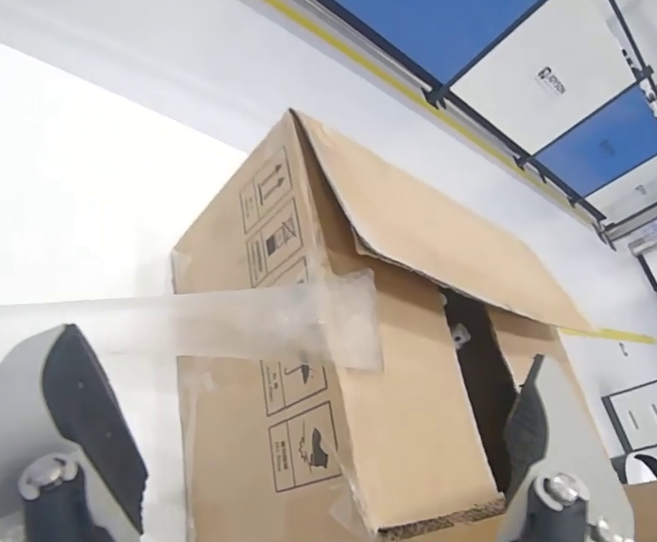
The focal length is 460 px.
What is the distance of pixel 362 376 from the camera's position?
20.8cm

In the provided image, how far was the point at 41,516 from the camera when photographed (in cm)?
6.7

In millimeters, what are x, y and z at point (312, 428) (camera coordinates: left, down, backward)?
(7, 72, -199)

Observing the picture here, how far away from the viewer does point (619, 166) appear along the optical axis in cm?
433.8

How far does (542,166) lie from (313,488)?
4.50 m

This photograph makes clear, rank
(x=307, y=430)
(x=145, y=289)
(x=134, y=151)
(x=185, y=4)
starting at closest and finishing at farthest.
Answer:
(x=307, y=430) → (x=145, y=289) → (x=134, y=151) → (x=185, y=4)

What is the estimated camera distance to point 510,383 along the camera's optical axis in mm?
337

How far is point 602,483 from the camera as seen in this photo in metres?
0.08

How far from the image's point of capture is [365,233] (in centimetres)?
22.0

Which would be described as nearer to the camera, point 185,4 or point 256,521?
point 256,521

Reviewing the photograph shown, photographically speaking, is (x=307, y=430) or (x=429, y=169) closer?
(x=307, y=430)

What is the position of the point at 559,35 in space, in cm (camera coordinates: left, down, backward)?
(-142.5, -145.6, -299.7)

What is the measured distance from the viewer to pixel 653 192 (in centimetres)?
472.0

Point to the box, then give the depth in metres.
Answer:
(303,403), 0.207 metres

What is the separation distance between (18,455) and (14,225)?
276mm

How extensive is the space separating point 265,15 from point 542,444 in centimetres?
244.0

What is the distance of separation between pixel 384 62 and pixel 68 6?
1.94m

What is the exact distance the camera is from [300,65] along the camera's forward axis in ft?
7.21
